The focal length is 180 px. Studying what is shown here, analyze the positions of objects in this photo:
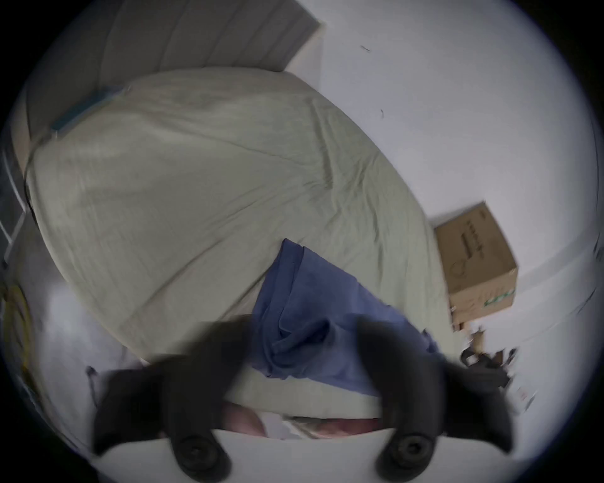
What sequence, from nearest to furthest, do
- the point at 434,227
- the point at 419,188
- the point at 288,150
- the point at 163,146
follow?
the point at 163,146
the point at 288,150
the point at 419,188
the point at 434,227

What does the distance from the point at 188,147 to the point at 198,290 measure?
18.9cm

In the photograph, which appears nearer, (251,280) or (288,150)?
(251,280)

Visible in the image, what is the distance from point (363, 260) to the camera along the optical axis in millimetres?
339

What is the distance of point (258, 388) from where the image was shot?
0.14m

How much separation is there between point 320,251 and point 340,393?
217 millimetres

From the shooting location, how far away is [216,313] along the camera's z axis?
0.15 metres

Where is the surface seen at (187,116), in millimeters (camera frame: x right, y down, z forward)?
(-187, -206, 205)

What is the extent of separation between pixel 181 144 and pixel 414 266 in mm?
704

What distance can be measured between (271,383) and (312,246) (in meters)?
0.19

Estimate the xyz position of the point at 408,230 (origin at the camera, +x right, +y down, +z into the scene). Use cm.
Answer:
(44.0, -5.1, 66.0)

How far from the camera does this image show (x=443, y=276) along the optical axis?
87.8 cm

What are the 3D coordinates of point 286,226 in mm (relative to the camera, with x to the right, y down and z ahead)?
(-22, -22, 246)

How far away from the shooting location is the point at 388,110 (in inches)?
29.78

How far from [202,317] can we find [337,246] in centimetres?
23.0

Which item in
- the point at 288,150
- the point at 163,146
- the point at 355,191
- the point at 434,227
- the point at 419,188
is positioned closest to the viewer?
the point at 163,146

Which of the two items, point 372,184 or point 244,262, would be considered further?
point 372,184

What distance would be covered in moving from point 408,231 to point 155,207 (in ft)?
2.56

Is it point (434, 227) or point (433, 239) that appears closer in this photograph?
point (433, 239)

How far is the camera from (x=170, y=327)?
0.377 feet

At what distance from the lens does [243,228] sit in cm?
20.2

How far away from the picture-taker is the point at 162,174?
15.7 centimetres

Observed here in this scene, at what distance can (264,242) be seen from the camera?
213 mm
